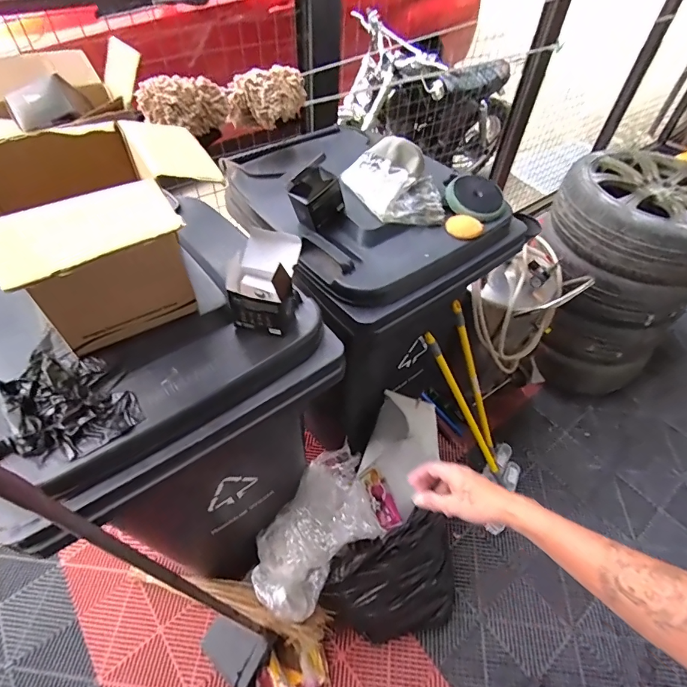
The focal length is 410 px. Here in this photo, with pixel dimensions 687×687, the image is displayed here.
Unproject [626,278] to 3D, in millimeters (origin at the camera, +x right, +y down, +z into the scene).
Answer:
(966, -222, 1410)

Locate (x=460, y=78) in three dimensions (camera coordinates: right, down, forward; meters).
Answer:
(0.653, -1.483, 2.311)

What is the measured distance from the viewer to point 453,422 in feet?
5.755

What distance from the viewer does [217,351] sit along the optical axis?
69.7cm

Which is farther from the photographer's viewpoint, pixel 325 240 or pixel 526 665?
pixel 526 665

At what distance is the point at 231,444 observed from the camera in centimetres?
106.3

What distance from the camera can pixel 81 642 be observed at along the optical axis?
4.373 feet

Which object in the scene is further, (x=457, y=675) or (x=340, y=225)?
(x=457, y=675)

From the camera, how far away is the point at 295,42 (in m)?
1.299

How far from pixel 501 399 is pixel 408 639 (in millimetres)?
972

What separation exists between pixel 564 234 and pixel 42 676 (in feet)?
7.496

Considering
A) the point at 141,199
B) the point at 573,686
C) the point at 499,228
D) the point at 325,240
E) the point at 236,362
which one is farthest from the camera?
the point at 573,686

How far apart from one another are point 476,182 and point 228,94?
0.667 metres

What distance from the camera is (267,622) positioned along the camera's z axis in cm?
111.7

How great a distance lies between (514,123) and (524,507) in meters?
2.410

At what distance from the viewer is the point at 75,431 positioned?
58.2cm

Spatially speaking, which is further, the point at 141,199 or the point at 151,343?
the point at 151,343

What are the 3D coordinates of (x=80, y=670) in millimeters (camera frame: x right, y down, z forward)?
(-816, 1016, 1281)

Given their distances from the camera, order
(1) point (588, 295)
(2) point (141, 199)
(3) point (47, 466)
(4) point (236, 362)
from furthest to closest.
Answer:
(1) point (588, 295)
(4) point (236, 362)
(3) point (47, 466)
(2) point (141, 199)

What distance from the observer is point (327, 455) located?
1252 millimetres

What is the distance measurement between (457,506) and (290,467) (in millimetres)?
678

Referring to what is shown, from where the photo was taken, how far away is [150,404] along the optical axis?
0.619 meters

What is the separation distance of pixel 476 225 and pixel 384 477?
762mm
